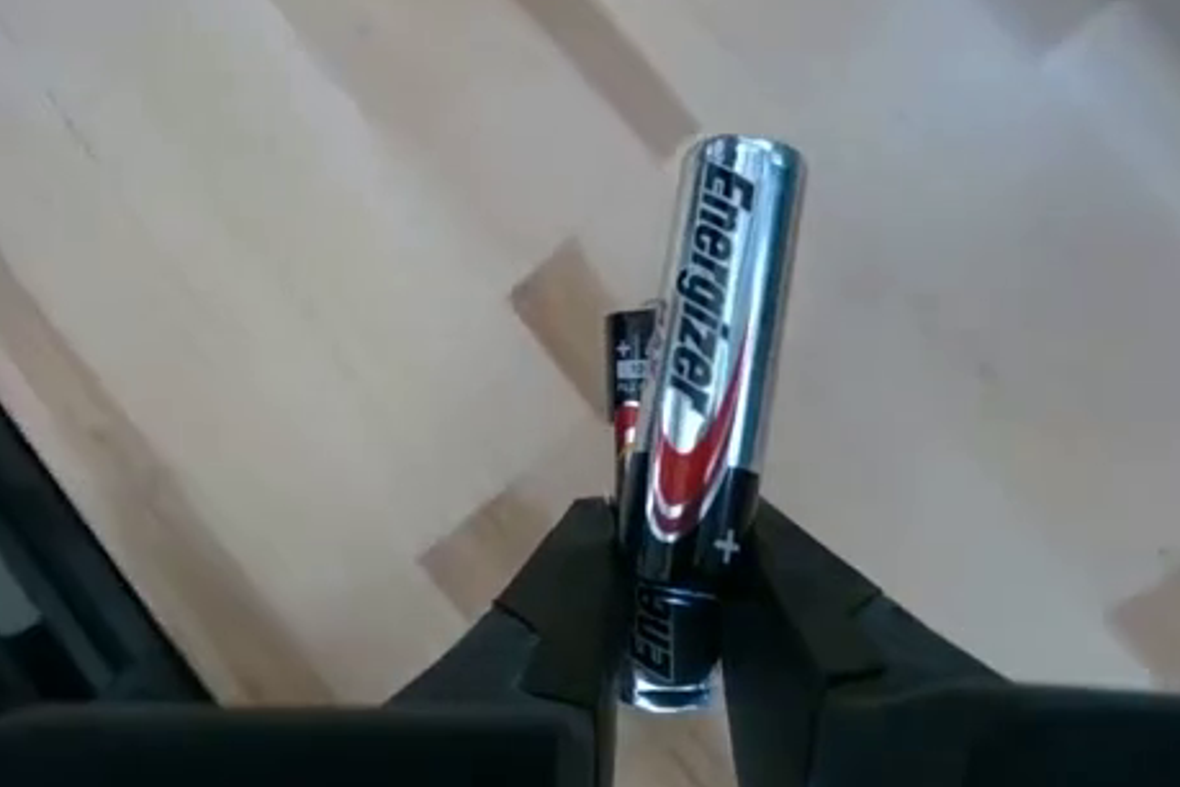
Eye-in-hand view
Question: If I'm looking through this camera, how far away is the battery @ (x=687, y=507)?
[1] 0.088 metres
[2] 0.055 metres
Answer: 1

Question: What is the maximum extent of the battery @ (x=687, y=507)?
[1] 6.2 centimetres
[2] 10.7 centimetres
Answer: 1

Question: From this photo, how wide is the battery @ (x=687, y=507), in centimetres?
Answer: 1.3 centimetres.

